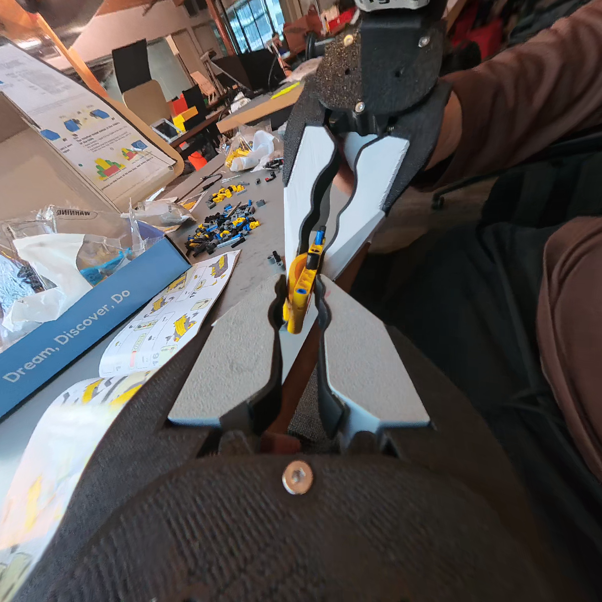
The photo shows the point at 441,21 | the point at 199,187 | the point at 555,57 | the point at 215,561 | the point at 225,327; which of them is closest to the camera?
the point at 215,561

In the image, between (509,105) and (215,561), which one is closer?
(215,561)

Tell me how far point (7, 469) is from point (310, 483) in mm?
347

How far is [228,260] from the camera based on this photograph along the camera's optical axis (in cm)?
34.2

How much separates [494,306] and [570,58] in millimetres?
206

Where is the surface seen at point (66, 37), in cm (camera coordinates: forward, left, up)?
(471.5, 437.6, 492.6)

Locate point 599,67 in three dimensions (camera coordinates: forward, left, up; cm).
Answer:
(20.3, -24.0, 18.7)

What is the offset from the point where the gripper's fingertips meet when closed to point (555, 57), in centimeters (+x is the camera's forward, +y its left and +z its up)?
(4.7, -20.1, 17.7)

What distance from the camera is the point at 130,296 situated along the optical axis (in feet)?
1.089

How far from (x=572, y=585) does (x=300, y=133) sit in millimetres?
313

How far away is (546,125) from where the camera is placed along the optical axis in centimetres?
23.0

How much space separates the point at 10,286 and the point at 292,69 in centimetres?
127.0

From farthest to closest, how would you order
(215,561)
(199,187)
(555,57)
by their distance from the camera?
(199,187)
(555,57)
(215,561)

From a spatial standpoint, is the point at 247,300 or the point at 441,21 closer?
the point at 247,300

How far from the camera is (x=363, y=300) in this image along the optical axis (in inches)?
15.07

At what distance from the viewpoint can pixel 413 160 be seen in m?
0.142

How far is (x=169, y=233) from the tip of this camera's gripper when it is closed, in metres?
0.489

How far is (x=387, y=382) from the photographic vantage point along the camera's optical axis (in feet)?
0.241

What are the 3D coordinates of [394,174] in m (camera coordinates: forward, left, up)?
(0.145, -0.054, 0.072)

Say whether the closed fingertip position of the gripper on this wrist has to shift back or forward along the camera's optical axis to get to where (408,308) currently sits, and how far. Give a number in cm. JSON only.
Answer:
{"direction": "forward", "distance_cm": 15.4}

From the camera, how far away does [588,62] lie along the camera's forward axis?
201 mm

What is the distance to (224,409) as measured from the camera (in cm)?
6.6

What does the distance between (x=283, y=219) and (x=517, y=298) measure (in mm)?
291

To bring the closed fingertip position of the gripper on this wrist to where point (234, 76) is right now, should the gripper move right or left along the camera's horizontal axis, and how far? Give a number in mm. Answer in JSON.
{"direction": "left", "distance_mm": 253}

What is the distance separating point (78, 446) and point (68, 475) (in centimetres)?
1.7

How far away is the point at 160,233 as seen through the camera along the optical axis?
35.2 cm

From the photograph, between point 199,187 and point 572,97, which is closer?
point 572,97
